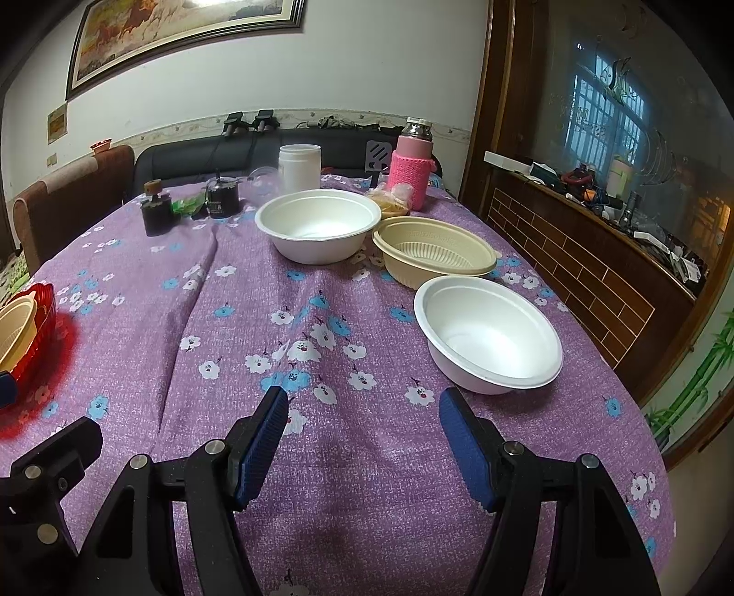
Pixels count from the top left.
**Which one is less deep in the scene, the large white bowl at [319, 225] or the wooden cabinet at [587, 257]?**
the large white bowl

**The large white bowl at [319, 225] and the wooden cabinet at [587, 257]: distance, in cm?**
84.0 cm

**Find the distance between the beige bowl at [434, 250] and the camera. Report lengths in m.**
0.365 m

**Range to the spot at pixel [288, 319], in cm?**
24.6 cm

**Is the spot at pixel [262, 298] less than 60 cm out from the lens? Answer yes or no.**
yes

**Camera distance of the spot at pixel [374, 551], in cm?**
11.0 cm

